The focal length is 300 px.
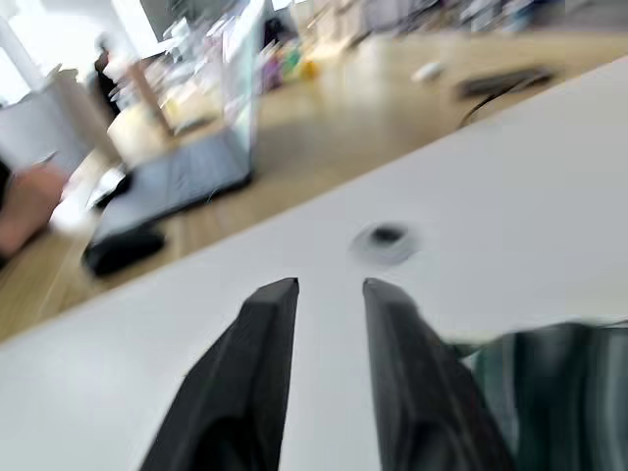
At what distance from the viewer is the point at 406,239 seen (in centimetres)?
26.4

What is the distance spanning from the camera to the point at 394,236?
270mm

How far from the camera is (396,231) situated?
0.275m

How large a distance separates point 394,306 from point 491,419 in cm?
2.9

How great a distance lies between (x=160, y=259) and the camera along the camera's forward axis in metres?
0.349

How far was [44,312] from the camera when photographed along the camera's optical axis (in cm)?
33.1

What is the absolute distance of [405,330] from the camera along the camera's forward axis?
6.7 cm

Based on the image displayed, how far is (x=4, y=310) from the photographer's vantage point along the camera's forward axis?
1.187 ft

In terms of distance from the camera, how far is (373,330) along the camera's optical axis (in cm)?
7.5

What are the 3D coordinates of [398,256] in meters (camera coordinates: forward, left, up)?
(0.251, -0.067, -0.001)

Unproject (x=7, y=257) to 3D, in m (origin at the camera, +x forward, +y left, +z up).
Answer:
(0.462, 0.493, -0.004)

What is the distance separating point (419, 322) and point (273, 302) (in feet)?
0.119

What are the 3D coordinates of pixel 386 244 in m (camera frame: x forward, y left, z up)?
(0.266, -0.059, 0.009)

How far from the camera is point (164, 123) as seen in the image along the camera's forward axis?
853 millimetres
